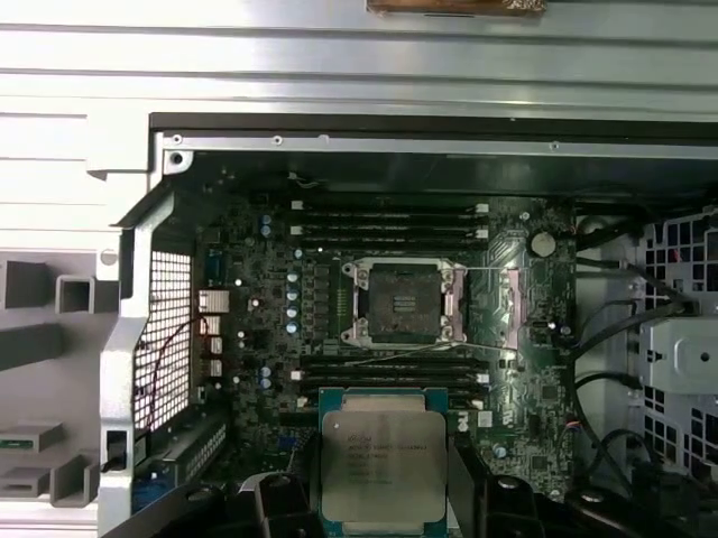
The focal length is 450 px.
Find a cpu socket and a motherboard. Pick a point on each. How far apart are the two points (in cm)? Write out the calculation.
Cpu socket: at (407, 297), depth ≈ 36.6 cm
Motherboard: at (362, 290), depth ≈ 36.7 cm
Difference in the image plane ≈ 3.7 cm
Depth difference = 36.7 − 36.6 = 0.1 cm
Total distance = √(difference in the image plane² + depth difference²) = √(3.7² + 0.1²) = 3.7 cm
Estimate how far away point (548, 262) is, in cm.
37.0
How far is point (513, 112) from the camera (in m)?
0.392
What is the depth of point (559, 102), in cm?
39.1
